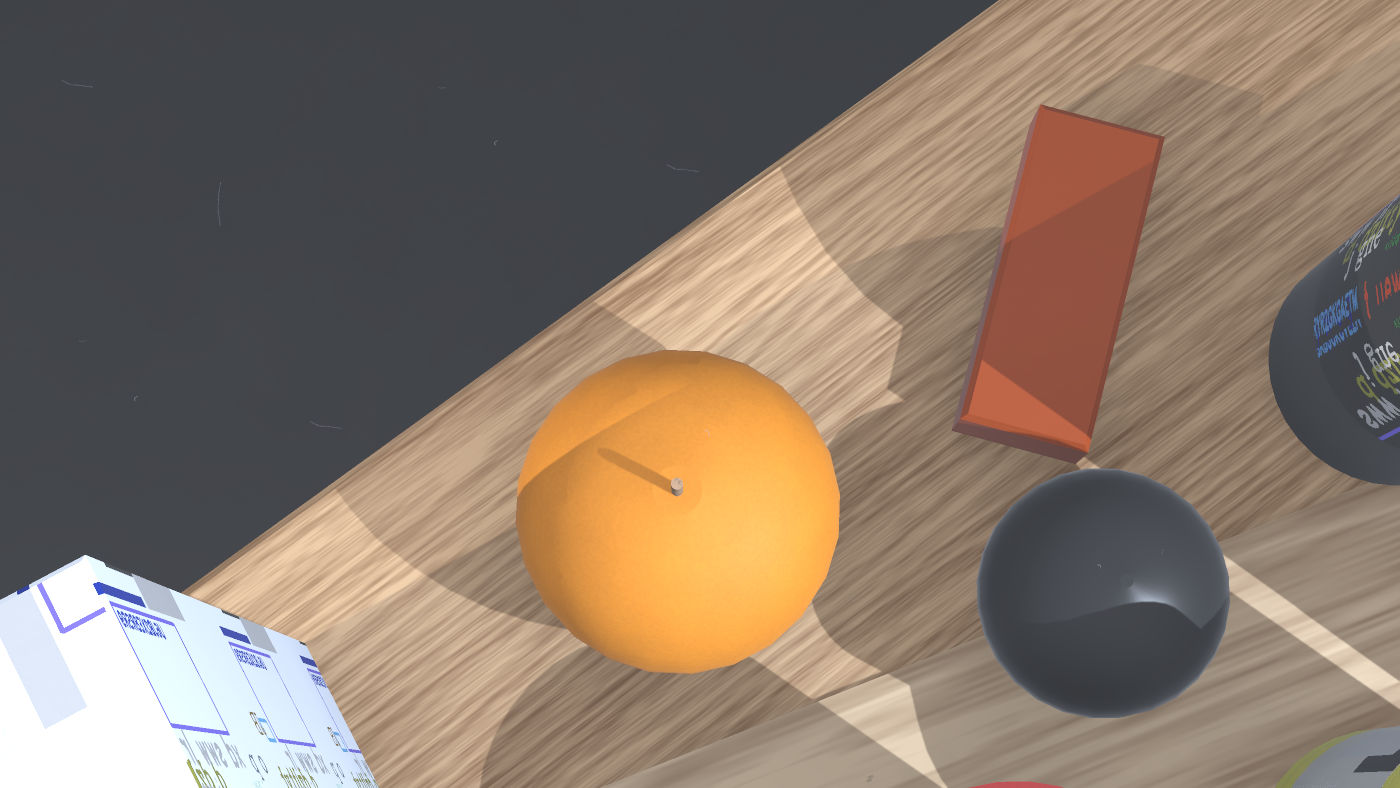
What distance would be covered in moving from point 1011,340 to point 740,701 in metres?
0.11

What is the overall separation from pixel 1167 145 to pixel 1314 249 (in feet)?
0.15

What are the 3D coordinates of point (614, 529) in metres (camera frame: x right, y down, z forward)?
(-0.018, 0.029, 0.462)

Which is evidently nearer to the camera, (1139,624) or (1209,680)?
(1139,624)

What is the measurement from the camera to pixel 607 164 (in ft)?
4.41

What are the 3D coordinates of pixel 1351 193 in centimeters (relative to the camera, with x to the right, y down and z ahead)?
(16.3, -5.0, 54.4)

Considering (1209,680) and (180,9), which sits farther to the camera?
(180,9)

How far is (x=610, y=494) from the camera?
1.520ft

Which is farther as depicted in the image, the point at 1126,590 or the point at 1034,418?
the point at 1034,418

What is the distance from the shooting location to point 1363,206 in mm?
544

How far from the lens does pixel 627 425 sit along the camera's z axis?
0.47 metres

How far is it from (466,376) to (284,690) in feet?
2.86

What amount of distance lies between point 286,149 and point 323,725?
910mm

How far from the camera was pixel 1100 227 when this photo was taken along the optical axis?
522 millimetres

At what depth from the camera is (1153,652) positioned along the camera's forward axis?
470 millimetres

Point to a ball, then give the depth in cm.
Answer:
(1103, 593), 46.8 cm

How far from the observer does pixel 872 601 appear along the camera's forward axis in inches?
20.68

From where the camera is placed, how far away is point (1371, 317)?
456 millimetres
